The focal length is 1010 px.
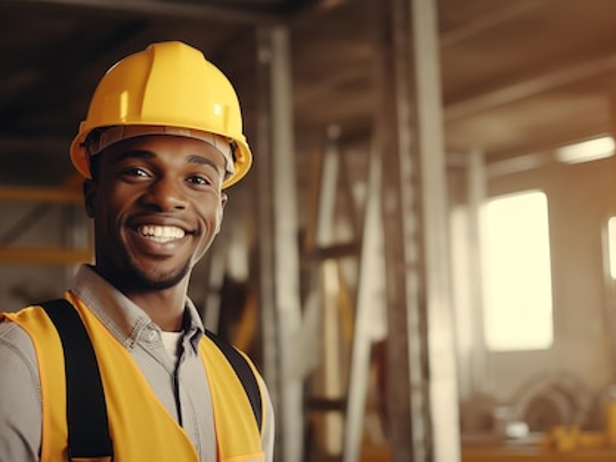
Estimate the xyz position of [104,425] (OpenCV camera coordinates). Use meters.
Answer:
(-0.39, 0.37, 1.94)

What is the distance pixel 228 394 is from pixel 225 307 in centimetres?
896

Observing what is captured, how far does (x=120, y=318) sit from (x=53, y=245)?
15.1 metres

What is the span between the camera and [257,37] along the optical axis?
7.79 metres

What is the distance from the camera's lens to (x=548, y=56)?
10026mm

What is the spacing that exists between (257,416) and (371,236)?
5.62 m

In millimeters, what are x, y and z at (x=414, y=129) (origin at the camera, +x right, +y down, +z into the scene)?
(626, -600, 5963)

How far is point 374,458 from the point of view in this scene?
869 centimetres

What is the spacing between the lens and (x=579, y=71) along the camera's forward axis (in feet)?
33.7

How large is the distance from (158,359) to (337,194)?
14.7 meters

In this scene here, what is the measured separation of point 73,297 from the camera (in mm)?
2212

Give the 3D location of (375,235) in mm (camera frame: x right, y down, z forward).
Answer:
(547, 36, 8155)

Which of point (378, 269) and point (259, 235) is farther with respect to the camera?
point (378, 269)

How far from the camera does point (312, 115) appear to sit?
484 inches

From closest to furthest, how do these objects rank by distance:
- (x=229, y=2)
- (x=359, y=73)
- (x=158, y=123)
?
(x=158, y=123) → (x=229, y=2) → (x=359, y=73)

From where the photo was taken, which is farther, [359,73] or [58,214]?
[58,214]

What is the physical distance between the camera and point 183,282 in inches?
89.3

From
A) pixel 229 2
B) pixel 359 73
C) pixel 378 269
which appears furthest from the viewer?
pixel 378 269

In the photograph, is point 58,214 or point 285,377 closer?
point 285,377

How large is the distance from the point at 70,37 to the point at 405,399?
490 cm

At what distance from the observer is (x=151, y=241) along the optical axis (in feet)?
6.99

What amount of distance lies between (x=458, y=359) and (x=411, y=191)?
9.94m

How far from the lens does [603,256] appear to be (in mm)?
15592
